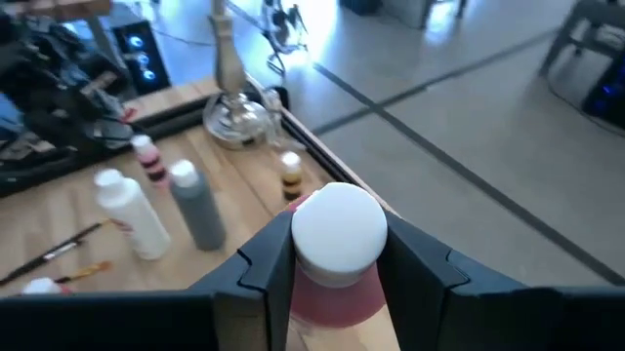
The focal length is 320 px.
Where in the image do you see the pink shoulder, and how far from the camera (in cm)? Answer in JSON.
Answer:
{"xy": [332, 298], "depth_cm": 11.0}

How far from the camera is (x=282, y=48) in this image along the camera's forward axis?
257.4 cm

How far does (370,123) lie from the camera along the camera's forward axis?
2.085m

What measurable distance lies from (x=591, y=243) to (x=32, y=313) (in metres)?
1.999

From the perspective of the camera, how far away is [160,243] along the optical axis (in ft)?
1.544

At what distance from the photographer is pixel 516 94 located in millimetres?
2323

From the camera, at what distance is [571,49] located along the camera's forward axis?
2701mm

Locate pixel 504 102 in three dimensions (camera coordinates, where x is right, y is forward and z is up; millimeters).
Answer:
(1384, 2248, 501)

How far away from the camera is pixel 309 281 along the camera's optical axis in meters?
0.109

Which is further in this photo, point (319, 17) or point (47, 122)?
point (319, 17)

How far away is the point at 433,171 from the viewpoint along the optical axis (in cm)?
179.0

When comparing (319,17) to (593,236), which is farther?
(319,17)

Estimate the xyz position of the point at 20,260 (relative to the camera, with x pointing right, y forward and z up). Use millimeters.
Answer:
(-445, 478, -135)

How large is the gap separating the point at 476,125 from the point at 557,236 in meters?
0.855

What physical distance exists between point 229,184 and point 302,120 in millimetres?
1569

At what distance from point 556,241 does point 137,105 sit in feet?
5.897

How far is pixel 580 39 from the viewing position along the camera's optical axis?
7.582 ft

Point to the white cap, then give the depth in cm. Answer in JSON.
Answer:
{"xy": [340, 229], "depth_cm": 8.8}

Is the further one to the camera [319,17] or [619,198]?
[319,17]
